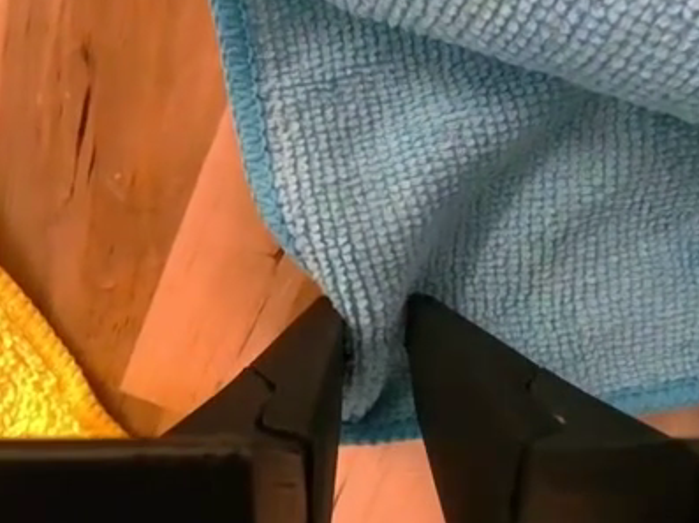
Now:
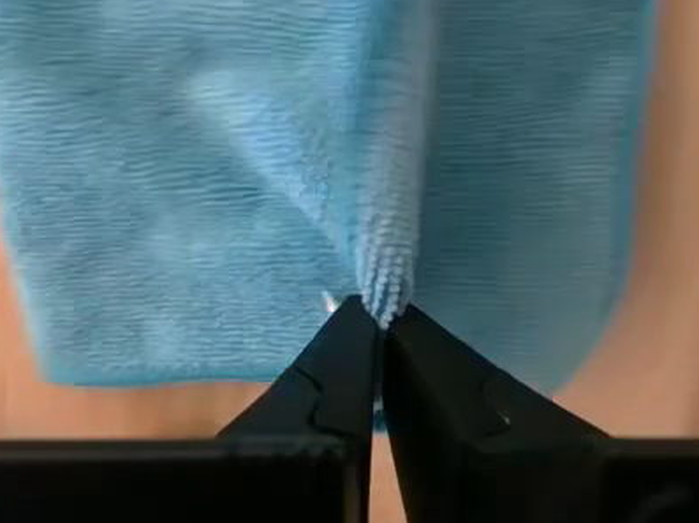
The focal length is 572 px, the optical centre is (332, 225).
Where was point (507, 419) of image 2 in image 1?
on the gripper
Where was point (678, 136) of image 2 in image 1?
out of view
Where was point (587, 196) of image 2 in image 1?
out of view
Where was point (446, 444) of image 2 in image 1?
on the gripper
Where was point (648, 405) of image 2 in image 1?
out of view
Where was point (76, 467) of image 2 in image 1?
on the gripper
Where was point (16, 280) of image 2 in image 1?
hidden
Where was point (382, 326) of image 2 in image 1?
on the gripper
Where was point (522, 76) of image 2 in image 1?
out of view
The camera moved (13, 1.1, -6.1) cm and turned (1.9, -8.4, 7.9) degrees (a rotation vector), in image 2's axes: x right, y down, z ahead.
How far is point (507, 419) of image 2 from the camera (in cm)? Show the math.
Match in image 1: it moves with the camera, so can't triangulate
Depth ≈ 6.1 cm
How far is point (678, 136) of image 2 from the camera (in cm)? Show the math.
Match in image 1: out of view, so can't triangulate
Depth ≈ 12.7 cm
